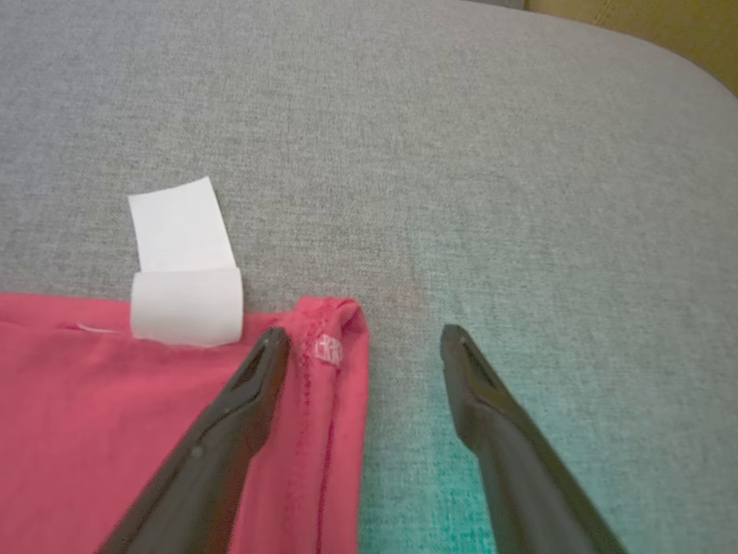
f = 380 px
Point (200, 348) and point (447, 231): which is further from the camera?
I'd go with point (447, 231).
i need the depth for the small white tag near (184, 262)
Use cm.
11.0 cm or so.
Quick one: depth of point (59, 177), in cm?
Around 11.6 cm.
